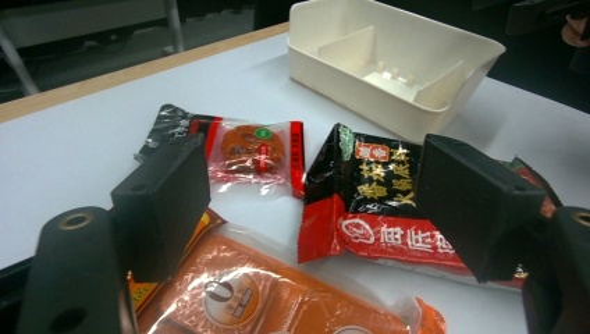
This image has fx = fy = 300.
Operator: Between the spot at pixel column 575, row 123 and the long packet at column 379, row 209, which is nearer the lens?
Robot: Closer: the long packet at column 379, row 209
